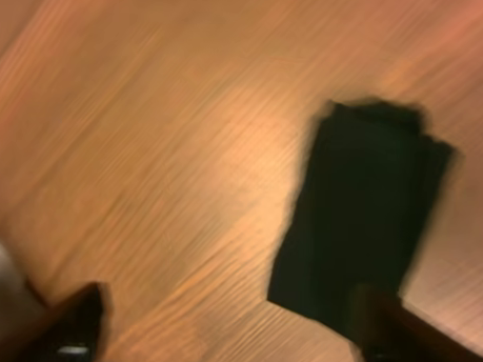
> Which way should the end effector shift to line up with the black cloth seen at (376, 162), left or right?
Right.
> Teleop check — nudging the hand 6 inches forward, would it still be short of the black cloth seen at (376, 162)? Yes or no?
Yes.
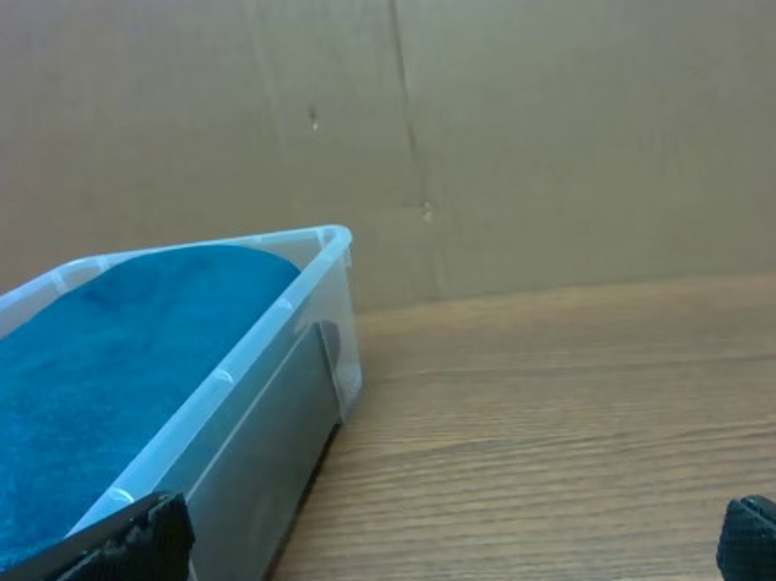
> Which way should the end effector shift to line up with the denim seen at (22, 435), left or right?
Left.
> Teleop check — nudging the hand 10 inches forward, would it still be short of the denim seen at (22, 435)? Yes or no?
No.
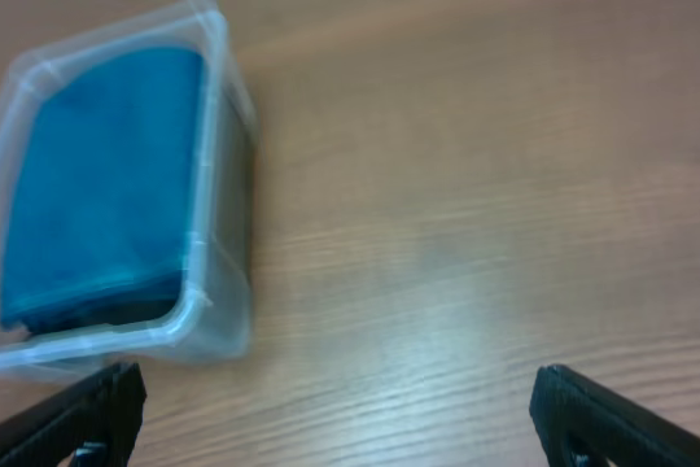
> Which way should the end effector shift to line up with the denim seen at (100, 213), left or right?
Left.
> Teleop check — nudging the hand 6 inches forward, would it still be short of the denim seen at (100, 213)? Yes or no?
Yes.
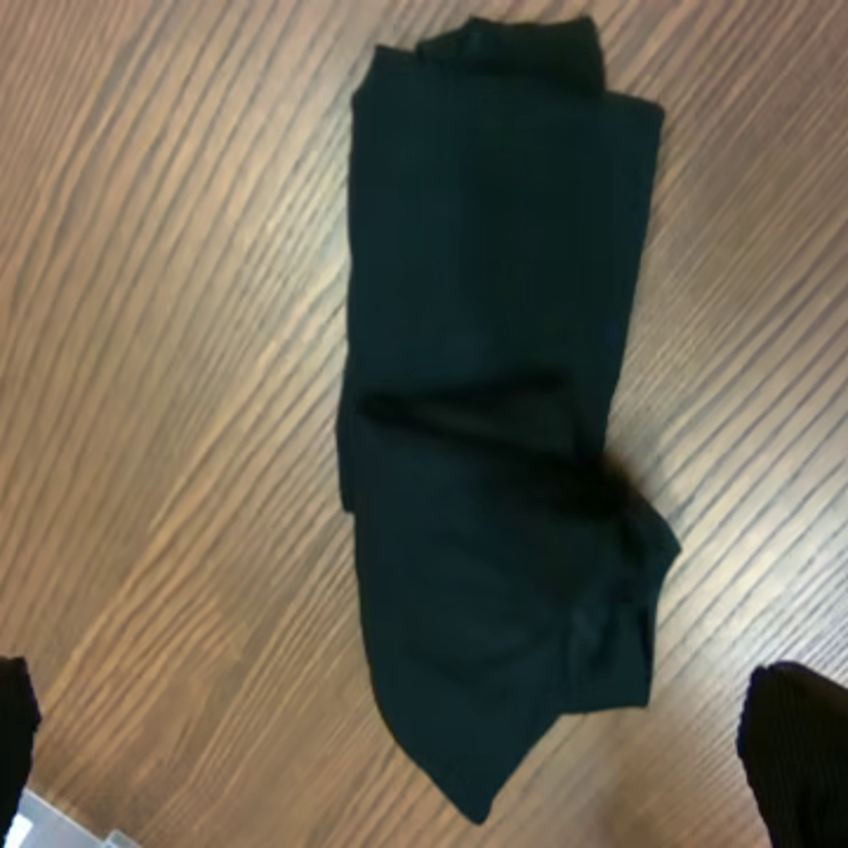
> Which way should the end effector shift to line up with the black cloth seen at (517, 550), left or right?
Right.
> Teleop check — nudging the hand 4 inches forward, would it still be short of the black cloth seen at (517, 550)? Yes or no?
Yes.
